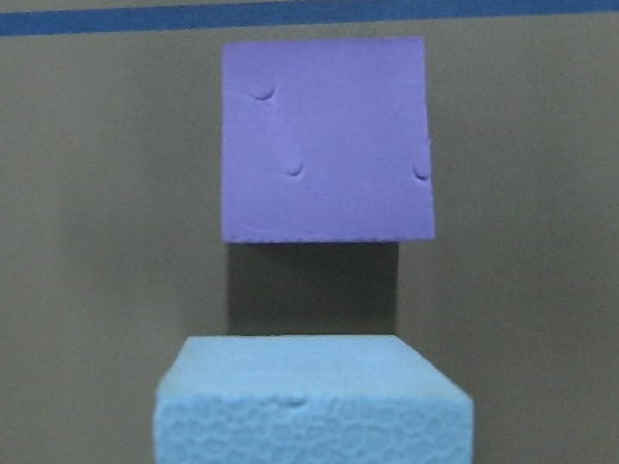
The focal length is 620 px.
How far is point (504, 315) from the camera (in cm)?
20.4
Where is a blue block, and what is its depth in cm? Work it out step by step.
Location: (316, 403)
Edge pixels: (158, 403), (471, 403)
Apparent size = 471 − 158 = 313 px
Real size ≈ 6.4 cm
Depth = focal length × real size ÷ apparent size = 620 × 6.4 ÷ 313 = 12.7 cm
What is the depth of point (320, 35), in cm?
22.0
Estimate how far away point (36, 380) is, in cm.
20.1
